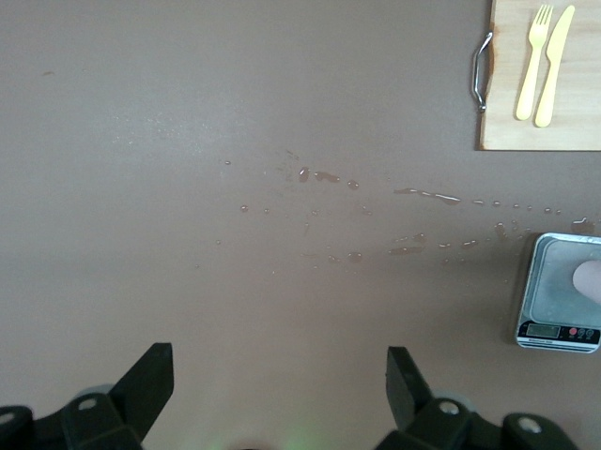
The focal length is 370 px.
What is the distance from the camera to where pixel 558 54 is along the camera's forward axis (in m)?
0.539

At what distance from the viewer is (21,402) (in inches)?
27.07

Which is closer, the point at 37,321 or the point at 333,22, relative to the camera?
the point at 333,22

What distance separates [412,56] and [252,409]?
67.5cm

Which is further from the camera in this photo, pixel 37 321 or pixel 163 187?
pixel 37 321

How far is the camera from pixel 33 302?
64.9cm

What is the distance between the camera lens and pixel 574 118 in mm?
557

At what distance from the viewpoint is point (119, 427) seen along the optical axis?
0.089 meters

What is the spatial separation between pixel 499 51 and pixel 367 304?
17.74 inches

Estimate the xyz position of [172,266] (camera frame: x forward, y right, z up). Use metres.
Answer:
(0.633, -0.228, -0.066)

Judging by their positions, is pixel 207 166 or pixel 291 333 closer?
pixel 207 166

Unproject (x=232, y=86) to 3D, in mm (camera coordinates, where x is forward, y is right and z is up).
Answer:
(574, -112, 226)

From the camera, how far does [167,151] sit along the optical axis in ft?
1.954

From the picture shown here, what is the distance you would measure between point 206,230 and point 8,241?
34.8cm

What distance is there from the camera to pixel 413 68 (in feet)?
1.850

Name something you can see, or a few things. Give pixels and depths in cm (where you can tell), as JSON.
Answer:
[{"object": "cup", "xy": [592, 281]}, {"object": "scale", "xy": [548, 300], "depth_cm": 59.0}]

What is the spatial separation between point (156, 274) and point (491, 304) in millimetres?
590

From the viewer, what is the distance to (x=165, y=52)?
56.7 cm
